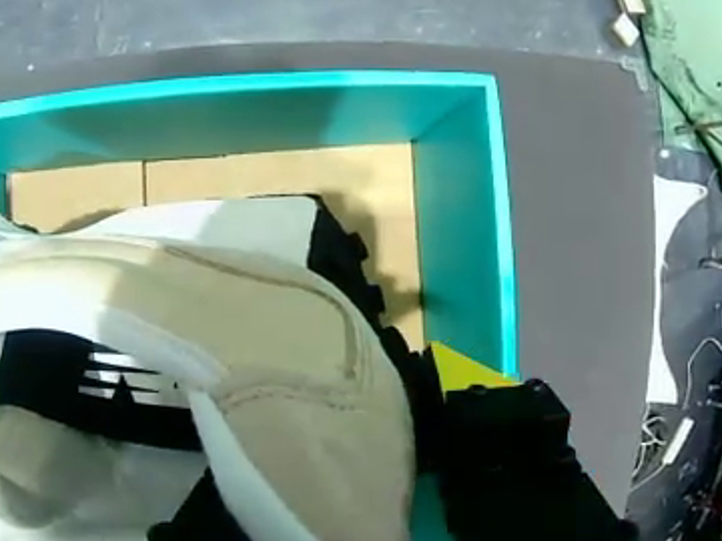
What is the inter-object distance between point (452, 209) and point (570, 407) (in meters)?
0.279

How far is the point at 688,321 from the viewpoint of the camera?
1391 millimetres

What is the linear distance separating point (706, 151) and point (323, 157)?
1857 millimetres

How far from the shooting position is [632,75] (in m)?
0.362

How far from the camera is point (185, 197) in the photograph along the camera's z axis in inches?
11.72

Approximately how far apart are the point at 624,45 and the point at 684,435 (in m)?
1.749

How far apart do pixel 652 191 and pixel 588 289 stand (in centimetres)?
14.0

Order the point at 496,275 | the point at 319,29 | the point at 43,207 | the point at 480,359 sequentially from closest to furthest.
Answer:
the point at 496,275 → the point at 480,359 → the point at 43,207 → the point at 319,29

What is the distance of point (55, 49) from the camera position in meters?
0.909

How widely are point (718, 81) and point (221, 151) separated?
2157mm

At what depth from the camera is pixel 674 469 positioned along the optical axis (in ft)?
4.913

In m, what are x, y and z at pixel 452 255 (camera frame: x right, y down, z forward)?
(0.057, -0.009, 0.265)

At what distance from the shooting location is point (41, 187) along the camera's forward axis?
0.275 meters

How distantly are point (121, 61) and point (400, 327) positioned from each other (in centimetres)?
31.6

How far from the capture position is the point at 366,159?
0.315 m

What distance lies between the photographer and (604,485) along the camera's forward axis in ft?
1.373

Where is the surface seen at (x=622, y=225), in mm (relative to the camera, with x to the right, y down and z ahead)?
(267, -37, 376)

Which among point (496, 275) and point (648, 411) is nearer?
point (496, 275)

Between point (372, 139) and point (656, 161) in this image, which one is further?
point (656, 161)

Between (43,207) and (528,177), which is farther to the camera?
(528,177)

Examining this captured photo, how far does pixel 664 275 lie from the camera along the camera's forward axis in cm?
133.5

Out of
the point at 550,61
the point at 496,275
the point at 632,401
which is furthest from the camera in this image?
the point at 632,401

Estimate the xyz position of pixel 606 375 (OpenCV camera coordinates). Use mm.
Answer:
(256, 124, 392)
